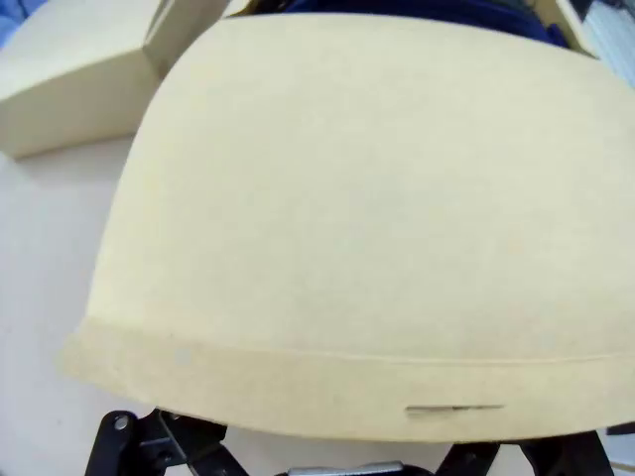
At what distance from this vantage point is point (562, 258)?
0.095 metres

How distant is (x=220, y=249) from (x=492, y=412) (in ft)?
0.289

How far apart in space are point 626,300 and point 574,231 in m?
0.031

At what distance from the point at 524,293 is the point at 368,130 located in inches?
2.90

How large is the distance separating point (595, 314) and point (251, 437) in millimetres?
182

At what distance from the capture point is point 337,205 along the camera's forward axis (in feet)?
0.359

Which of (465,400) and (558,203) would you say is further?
(558,203)

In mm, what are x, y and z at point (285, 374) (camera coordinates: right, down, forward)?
(-8, 32, 85)

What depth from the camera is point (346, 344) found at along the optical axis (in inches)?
3.57

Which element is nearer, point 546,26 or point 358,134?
point 358,134

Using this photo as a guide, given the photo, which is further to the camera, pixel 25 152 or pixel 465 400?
pixel 25 152

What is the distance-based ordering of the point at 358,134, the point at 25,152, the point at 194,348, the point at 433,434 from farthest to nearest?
the point at 25,152 > the point at 358,134 > the point at 194,348 > the point at 433,434

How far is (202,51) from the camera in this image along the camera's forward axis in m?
0.149

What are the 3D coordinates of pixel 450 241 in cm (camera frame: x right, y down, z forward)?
(3.9, -0.1, 10.0)

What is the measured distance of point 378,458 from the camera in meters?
0.175

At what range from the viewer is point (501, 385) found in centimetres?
7.6

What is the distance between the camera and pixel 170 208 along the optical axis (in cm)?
11.6

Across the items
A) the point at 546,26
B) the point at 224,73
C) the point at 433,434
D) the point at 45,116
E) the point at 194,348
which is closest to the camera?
the point at 433,434

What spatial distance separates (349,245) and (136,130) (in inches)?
9.65

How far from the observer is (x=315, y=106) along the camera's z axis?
0.127m

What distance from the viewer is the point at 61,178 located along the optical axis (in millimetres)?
266

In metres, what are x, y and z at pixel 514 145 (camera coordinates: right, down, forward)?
(0.070, -0.035, 0.112)

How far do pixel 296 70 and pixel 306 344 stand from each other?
10.7 cm
